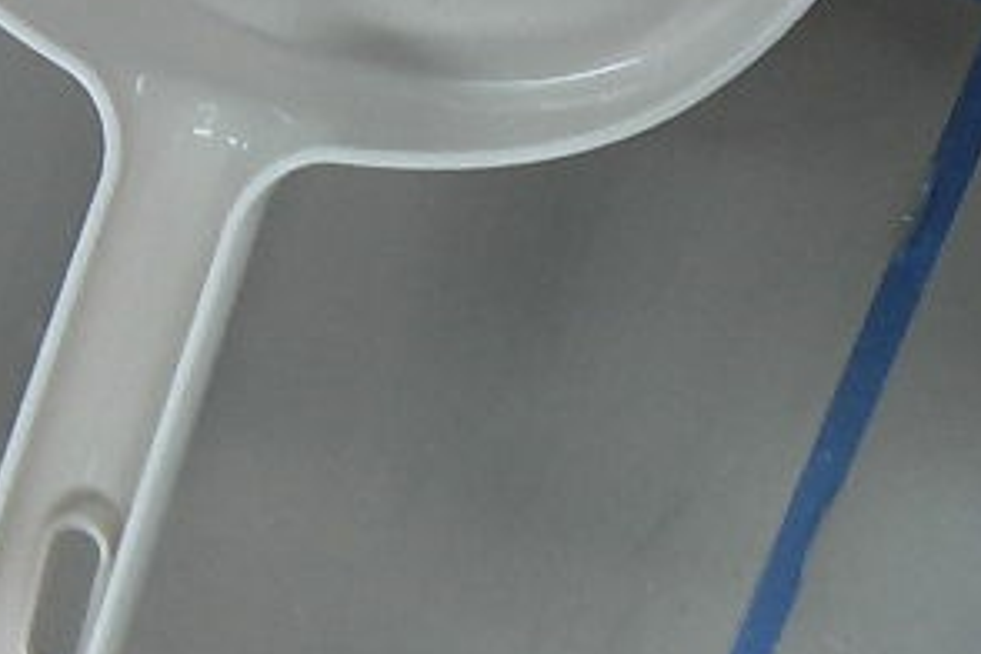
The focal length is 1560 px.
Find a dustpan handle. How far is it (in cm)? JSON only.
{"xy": [8, 645], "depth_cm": 30.2}
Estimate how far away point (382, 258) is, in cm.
36.3
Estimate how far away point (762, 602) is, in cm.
37.1
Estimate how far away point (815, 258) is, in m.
0.354
